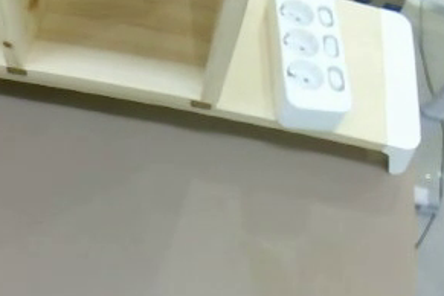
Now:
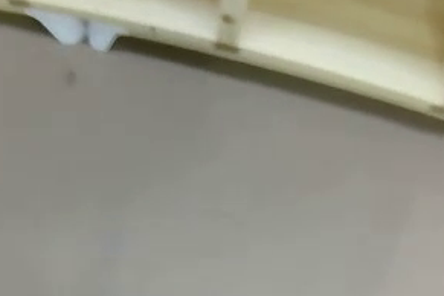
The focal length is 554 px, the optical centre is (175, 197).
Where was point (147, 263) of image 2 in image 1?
out of view
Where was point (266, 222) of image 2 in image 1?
[58, 213]
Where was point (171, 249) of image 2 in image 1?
out of view
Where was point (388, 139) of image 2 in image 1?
[168, 139]
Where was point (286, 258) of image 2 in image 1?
[75, 243]
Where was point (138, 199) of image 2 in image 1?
out of view
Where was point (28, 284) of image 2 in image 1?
out of view
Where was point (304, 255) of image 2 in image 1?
[91, 239]
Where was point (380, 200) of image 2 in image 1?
[161, 190]
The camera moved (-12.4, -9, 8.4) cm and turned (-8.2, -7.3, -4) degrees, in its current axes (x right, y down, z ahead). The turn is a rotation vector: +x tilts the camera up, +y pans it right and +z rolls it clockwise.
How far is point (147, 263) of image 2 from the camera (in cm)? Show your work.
Match in image 1: out of view, so can't triangulate
Depth by eye ≈ 46.5 cm
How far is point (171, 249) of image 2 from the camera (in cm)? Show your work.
Match in image 1: out of view, so can't triangulate
Depth by eye ≈ 46.8 cm
